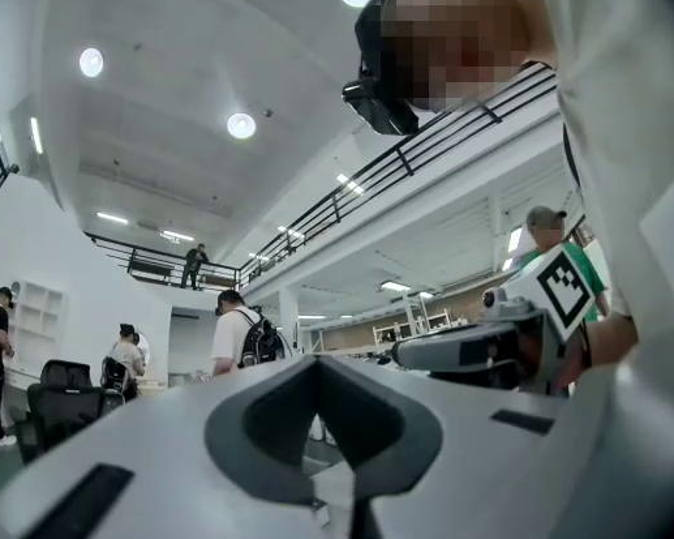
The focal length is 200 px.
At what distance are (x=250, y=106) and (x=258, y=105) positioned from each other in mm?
181

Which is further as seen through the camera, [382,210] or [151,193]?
[151,193]

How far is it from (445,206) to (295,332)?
9.344ft

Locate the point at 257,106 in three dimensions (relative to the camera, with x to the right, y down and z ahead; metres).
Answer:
(-1.689, -3.590, 3.337)

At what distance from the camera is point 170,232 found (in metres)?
6.103

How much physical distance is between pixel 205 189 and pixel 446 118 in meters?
6.426

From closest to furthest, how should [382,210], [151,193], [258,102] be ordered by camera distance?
1. [382,210]
2. [258,102]
3. [151,193]

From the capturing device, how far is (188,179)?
15.105ft

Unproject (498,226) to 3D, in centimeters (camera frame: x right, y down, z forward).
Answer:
(264.4, -66.9, 272.0)

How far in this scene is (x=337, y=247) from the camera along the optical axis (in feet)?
9.154

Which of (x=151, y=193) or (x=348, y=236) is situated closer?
(x=348, y=236)

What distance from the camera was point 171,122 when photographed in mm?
3000

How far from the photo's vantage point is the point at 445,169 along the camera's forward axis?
1.804m

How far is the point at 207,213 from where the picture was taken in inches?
237.96

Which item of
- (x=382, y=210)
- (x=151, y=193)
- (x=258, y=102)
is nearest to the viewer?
(x=382, y=210)

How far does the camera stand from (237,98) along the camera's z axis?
305.8 centimetres

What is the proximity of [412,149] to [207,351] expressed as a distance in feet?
21.667

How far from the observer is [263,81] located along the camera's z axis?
2.877m

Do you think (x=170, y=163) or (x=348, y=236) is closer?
(x=348, y=236)

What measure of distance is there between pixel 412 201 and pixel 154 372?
4368mm

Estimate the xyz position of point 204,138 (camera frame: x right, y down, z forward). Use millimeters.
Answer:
(-3272, -3262, 3708)

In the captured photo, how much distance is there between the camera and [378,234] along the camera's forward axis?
93.19 inches

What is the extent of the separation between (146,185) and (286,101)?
16.284 feet
